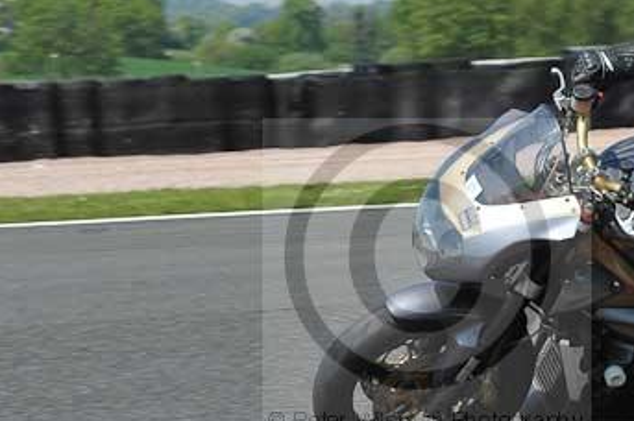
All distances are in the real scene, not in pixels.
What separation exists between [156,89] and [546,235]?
1357 cm

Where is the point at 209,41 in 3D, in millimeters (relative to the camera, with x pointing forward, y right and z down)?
(30842, -1863, -2949)

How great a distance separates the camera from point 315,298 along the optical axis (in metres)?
9.28

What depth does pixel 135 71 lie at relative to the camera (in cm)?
2471

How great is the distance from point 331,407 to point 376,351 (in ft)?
0.89

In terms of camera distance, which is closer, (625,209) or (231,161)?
(625,209)

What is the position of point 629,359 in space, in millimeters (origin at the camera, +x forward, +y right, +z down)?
(5353, 967, 460)

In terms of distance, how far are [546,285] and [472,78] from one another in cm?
1328

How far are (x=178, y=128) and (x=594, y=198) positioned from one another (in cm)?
1331

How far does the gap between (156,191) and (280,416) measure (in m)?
9.05

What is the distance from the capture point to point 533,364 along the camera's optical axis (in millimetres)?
5433

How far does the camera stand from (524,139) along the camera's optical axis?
536 cm

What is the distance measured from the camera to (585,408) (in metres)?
5.37

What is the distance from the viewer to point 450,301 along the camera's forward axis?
17.5 feet

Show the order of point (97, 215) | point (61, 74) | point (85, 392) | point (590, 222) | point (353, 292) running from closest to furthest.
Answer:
point (590, 222)
point (85, 392)
point (353, 292)
point (97, 215)
point (61, 74)

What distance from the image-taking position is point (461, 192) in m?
5.33

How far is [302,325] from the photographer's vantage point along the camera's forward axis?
8.49 meters

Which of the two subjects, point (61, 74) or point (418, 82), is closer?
point (418, 82)

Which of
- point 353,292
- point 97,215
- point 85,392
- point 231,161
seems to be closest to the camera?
point 85,392

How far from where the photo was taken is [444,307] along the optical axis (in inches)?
209

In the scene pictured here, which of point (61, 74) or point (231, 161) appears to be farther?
point (61, 74)

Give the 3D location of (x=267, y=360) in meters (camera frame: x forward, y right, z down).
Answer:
(7.65, -0.22, 0.66)

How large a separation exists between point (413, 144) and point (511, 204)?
46.3 feet
